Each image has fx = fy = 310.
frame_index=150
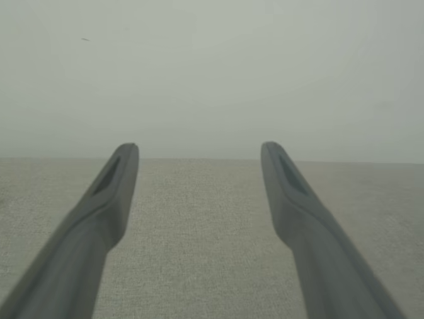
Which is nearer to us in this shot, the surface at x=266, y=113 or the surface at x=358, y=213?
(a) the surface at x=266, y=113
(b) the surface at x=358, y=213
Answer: (b)
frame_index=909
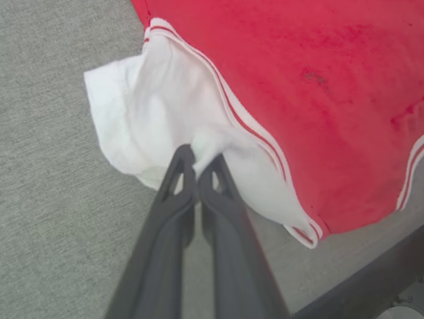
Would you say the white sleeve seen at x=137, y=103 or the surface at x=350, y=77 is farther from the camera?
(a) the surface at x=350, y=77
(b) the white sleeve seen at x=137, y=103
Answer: (a)
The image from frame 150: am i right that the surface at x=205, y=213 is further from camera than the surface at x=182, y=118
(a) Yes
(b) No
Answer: (b)
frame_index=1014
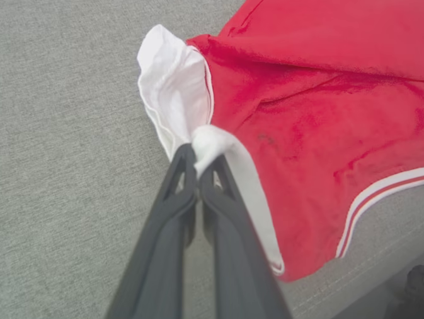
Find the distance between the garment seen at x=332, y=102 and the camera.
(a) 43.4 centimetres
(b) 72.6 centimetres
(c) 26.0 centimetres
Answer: (c)
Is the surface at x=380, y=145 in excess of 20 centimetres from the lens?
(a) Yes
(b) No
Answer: (a)
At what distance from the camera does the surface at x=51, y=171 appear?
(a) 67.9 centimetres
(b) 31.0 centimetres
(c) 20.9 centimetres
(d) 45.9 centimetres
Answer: (c)
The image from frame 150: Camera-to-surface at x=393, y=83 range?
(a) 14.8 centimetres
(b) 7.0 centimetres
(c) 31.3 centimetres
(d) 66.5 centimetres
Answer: (d)
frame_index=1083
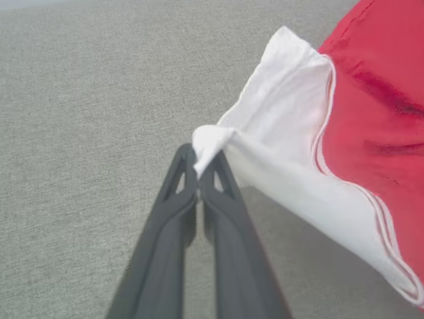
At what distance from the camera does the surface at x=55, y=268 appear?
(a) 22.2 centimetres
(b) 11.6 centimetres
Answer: (a)
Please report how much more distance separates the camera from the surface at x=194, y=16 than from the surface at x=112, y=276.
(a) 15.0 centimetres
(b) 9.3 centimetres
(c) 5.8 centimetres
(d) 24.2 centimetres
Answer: (a)
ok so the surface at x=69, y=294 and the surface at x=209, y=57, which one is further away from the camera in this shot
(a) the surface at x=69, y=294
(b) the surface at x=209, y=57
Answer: (b)
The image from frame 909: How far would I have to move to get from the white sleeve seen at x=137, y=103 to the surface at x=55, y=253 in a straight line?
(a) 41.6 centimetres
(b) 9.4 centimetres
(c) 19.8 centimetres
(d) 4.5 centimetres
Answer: (b)
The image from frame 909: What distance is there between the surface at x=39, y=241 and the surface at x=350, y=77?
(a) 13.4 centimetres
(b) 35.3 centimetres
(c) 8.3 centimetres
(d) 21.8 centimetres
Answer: (d)
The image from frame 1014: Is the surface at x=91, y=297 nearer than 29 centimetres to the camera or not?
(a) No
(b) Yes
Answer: (b)
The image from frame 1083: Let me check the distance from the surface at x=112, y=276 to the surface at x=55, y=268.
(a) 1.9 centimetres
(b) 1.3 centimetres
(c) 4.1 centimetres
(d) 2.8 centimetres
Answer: (c)
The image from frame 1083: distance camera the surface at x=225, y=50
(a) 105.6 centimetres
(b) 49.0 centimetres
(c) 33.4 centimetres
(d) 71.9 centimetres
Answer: (c)
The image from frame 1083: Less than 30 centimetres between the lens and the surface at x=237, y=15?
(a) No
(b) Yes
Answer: (a)
